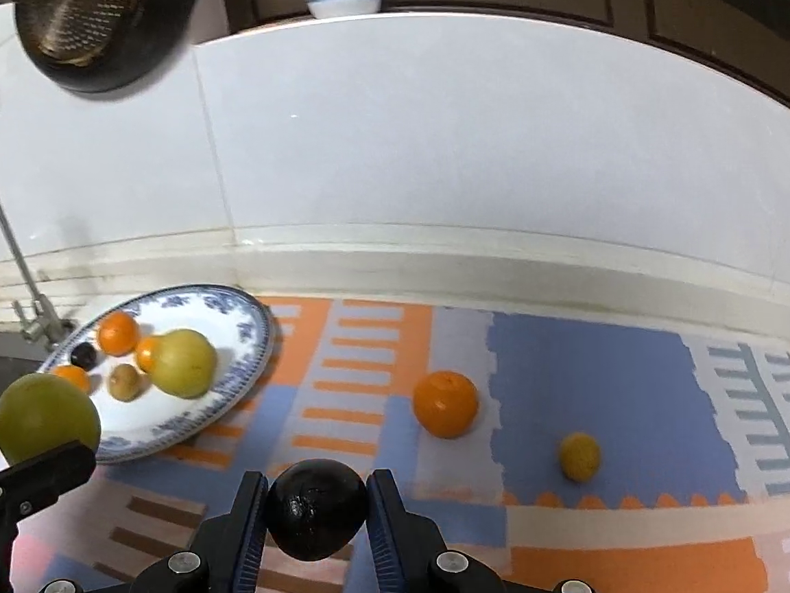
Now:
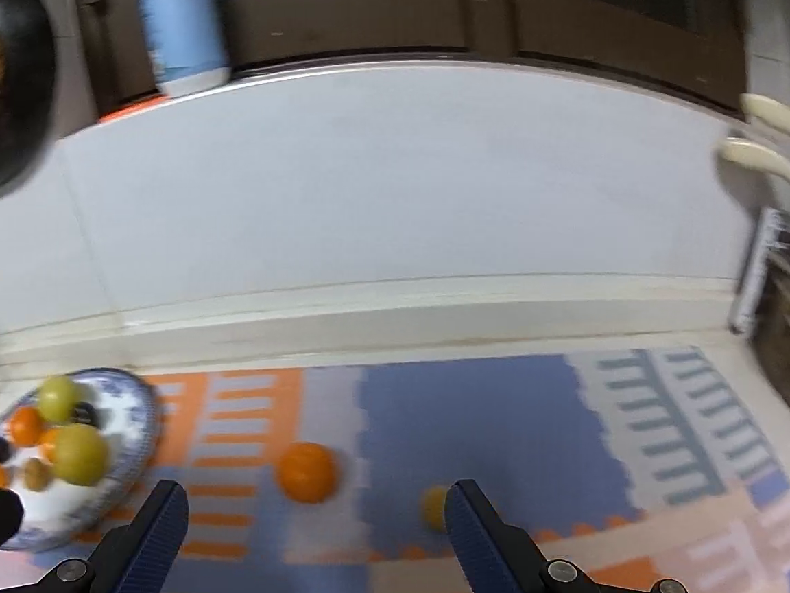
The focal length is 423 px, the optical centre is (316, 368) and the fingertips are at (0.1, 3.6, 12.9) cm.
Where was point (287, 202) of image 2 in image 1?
[434, 136]
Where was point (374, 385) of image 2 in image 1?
[505, 332]
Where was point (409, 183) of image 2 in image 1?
[554, 138]
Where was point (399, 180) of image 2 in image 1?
[545, 133]
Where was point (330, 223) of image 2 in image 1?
[475, 164]
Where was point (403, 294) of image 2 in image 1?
[536, 248]
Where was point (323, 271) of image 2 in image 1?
[462, 211]
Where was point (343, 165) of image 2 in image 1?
[493, 108]
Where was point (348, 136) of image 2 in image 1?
[501, 81]
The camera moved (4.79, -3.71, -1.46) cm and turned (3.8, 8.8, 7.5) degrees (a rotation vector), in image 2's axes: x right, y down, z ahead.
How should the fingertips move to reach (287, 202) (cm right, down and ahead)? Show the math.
In image 1: (434, 136)
Lens distortion: too large to triangulate
Depth ≈ 32.4 cm
Right of the camera ≈ -2.4 cm
Down from the camera ≈ -13.5 cm
Offset = (right, down, depth) − fingertips = (-2.4, -13.5, 32.4) − (0.1, 3.6, 12.9) = (-2.5, -17.1, 19.5) cm
Between the fingers? no
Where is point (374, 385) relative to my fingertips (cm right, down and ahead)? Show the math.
In image 1: (505, 332)
Lens distortion: too large to triangulate
Depth ≈ 34.7 cm
Right of the camera = (x − centre x) × depth ÷ focal length = (374 − 316) × 34.7 ÷ 423 = 4.8 cm
Down from the camera = (y − centre y) × depth ÷ focal length = (385 − 368) × 34.7 ÷ 423 = 1.4 cm
Offset = (right, down, depth) − fingertips = (4.8, 1.4, 34.7) − (0.1, 3.6, 12.9) = (4.7, -2.2, 21.8) cm
Between the fingers? no
